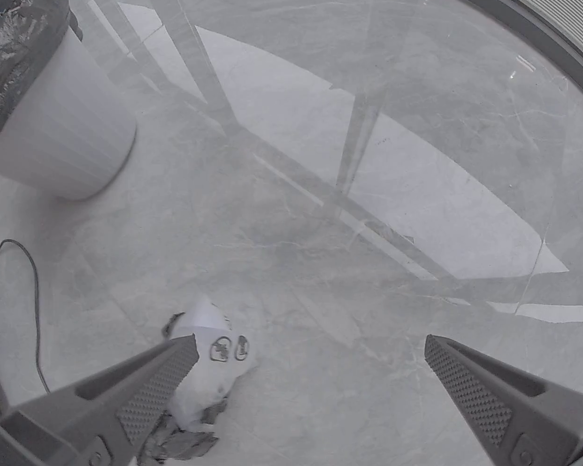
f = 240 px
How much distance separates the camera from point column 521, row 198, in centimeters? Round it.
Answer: 27 cm.
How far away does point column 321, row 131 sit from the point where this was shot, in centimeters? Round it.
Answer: 30 cm.
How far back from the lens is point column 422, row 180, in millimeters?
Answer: 281 mm.
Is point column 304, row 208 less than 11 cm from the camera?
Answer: No.
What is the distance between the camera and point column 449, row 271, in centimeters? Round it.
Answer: 26 cm.
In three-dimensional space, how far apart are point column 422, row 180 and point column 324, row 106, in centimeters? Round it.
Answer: 17 cm.
